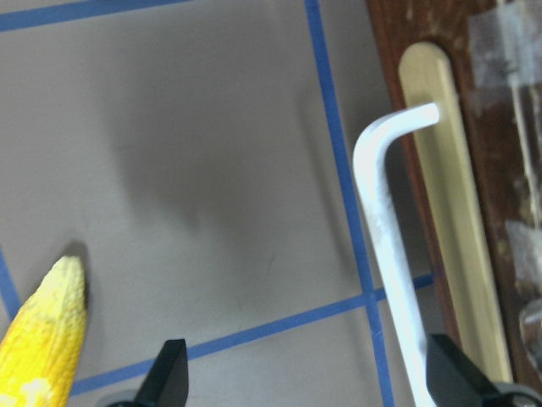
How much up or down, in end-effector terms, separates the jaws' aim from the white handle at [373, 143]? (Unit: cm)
up 8.1 centimetres
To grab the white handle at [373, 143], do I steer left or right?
right
